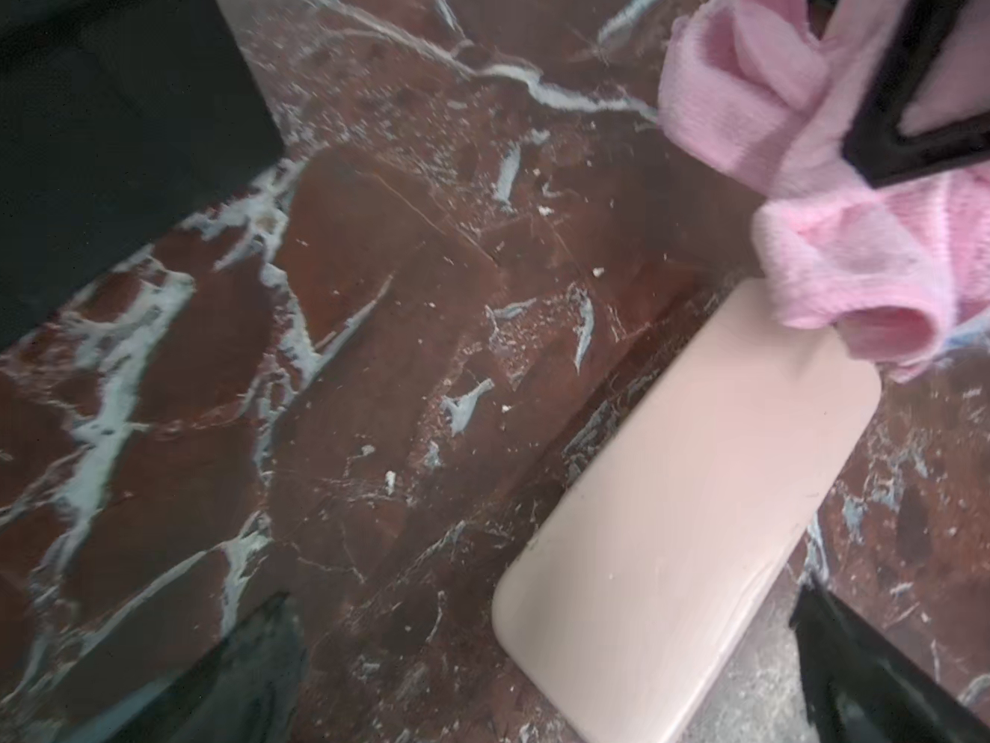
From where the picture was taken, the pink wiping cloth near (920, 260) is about 122mm away.
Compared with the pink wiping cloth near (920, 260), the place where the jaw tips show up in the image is lower.
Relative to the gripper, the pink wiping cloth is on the right.
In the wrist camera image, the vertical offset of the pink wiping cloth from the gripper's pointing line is 46mm up.
